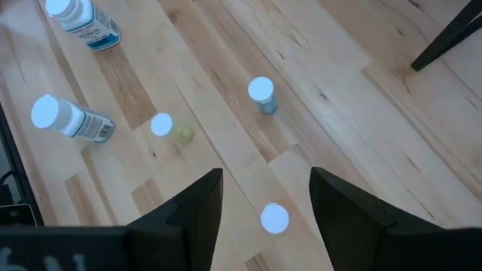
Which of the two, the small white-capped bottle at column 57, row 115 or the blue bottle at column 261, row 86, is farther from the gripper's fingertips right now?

The small white-capped bottle.

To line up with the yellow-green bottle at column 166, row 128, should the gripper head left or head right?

Left.

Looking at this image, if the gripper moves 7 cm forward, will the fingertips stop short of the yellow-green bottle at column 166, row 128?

Yes.

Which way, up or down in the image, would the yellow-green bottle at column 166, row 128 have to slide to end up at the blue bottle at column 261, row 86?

Up.

